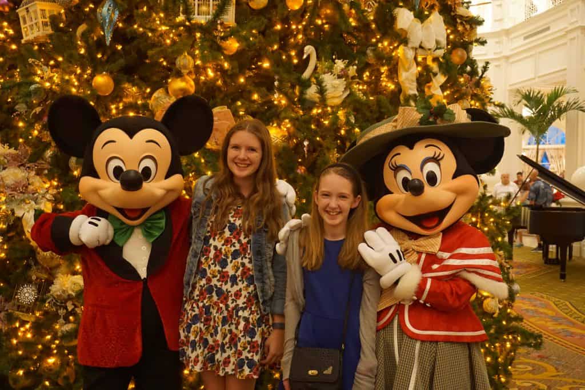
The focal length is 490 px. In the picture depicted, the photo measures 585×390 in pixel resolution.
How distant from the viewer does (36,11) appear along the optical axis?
9.97 ft

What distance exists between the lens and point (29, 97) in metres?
2.96

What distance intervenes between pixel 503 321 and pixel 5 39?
4035 millimetres

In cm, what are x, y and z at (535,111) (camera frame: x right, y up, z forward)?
(493, 170, 990)

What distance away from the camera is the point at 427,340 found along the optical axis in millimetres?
1873

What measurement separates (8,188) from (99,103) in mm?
753

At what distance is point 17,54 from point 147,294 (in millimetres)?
2482

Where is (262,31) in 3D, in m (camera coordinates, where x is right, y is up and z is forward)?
(-0.23, 1.25, 3.72)

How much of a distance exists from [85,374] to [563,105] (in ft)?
33.0

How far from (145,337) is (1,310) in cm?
179

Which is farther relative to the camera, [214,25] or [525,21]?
[525,21]

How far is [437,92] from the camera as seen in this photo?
337cm

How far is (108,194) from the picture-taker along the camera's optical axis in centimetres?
200

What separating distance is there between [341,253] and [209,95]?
2.04 metres

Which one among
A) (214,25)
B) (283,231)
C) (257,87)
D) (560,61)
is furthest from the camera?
(560,61)

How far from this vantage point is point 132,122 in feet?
6.93

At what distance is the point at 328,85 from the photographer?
9.86 ft

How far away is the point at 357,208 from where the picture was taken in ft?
6.70

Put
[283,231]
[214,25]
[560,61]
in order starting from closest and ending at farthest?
[283,231] → [214,25] → [560,61]

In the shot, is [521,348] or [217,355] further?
[521,348]

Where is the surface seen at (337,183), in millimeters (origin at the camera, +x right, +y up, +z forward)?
(181, 46, 1962)

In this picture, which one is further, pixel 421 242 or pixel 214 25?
pixel 214 25

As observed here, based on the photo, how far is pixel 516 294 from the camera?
132 inches
